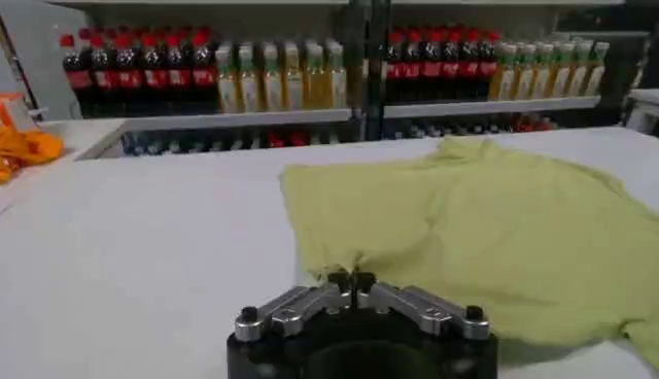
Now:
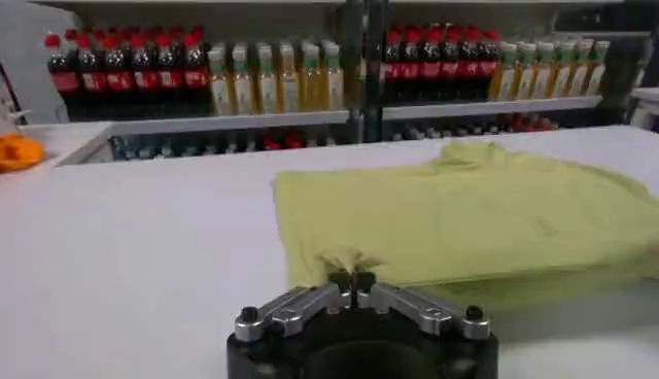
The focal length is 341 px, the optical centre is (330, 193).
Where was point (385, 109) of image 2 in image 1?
[387, 108]
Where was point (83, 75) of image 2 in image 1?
[96, 73]
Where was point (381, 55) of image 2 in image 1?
[383, 55]
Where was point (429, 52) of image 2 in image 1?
[431, 52]
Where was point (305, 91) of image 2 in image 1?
[309, 89]
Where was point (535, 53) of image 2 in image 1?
[535, 53]
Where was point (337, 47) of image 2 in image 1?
[340, 47]
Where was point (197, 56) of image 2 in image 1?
[204, 55]
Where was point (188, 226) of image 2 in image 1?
[201, 216]
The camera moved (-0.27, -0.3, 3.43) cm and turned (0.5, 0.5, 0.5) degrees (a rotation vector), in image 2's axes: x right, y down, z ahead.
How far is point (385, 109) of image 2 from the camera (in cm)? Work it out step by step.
Match in image 1: (387, 108)
Lens distortion: small
Without the rotation = (387, 108) rotated by (-0.5, -0.5, -0.5) degrees = (383, 111)
Parallax in x = 383 - 385 = -2 px, too small to triangulate
Depth: about 113.7 cm
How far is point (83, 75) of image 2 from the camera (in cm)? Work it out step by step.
Match in image 1: (96, 73)
Lens distortion: small
Without the rotation = (96, 73) rotated by (-0.5, -0.5, -0.5) degrees = (91, 78)
Parallax in x = 91 - 83 = 8 px, too small to triangulate
Depth: about 95.5 cm
